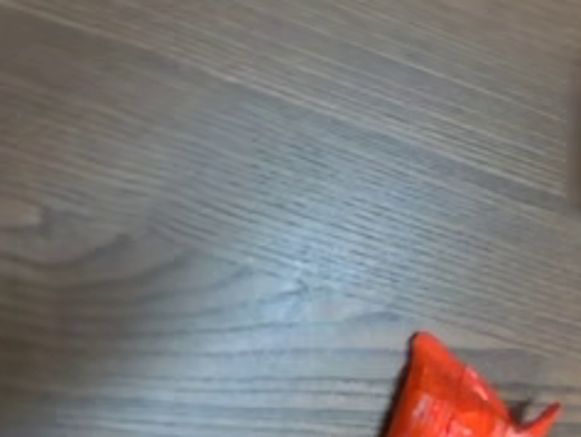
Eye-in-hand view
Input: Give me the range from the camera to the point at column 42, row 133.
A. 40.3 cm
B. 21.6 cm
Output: A
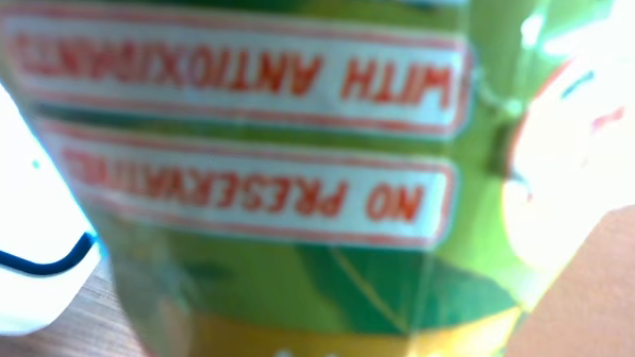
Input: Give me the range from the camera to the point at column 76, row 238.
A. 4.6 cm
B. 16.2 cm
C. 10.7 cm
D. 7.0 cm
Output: B
